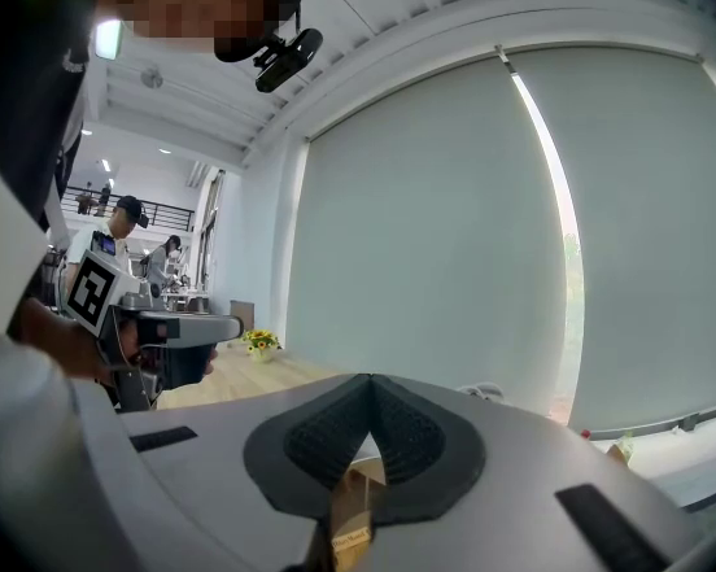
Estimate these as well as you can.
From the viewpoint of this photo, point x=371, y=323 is 44 in away.
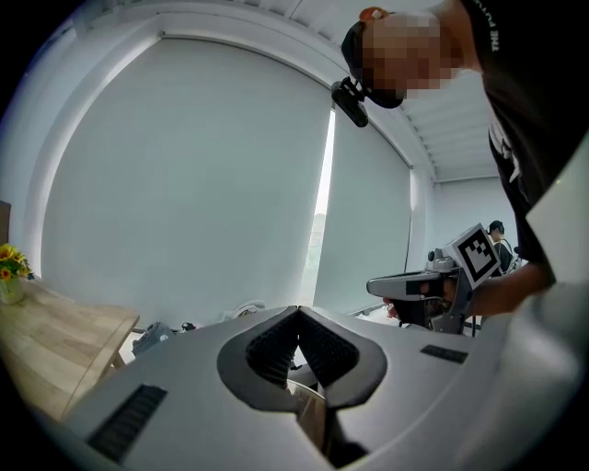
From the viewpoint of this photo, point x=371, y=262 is 48 in away.
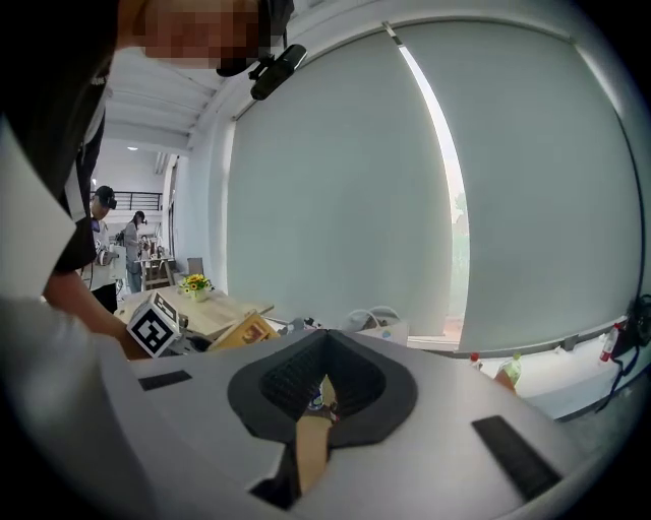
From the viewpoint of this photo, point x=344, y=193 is 31 in away.
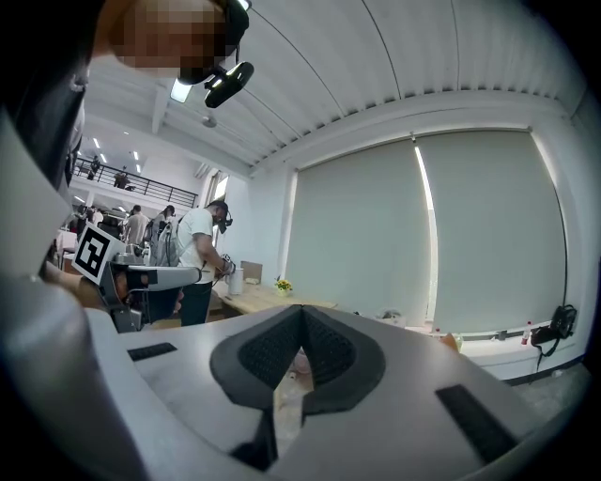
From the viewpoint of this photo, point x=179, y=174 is 236 in away.
